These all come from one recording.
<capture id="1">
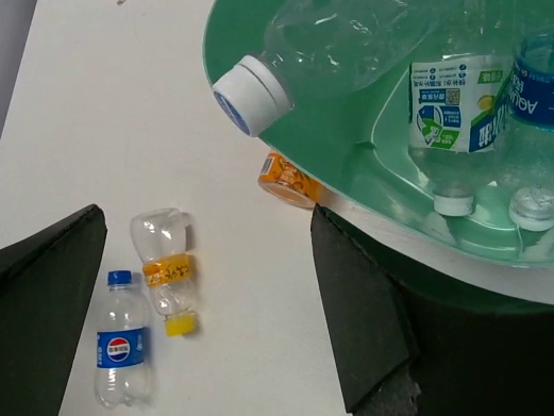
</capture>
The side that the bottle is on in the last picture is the left.
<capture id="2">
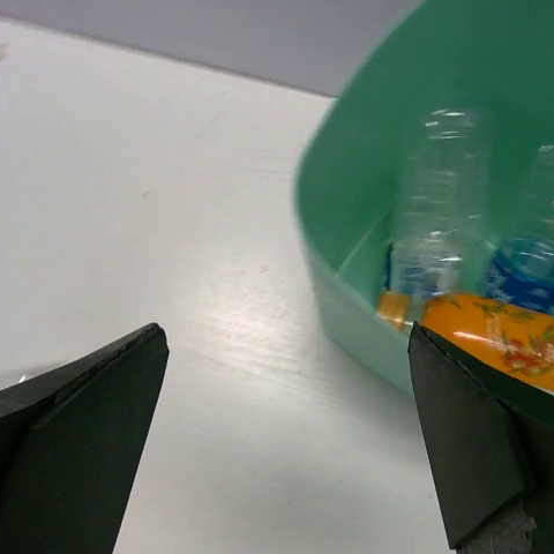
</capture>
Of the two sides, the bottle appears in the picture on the right.
